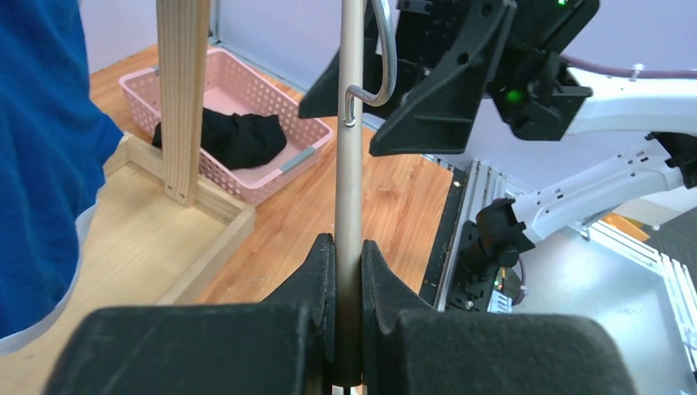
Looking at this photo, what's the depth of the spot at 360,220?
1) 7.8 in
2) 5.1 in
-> 2
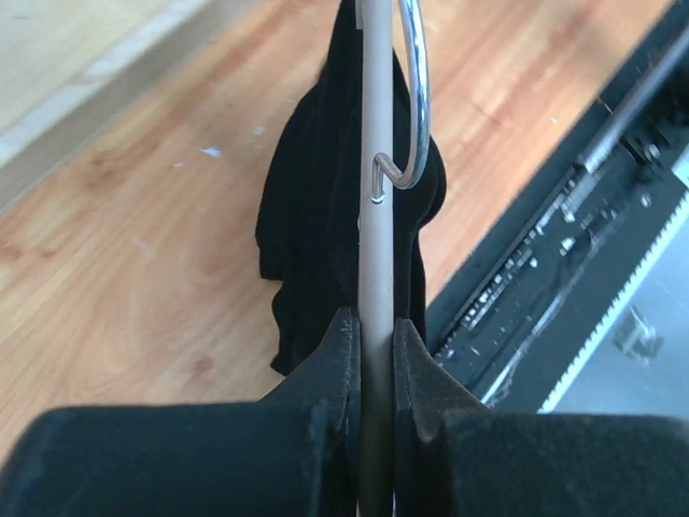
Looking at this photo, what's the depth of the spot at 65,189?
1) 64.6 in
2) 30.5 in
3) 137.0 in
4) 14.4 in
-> 4
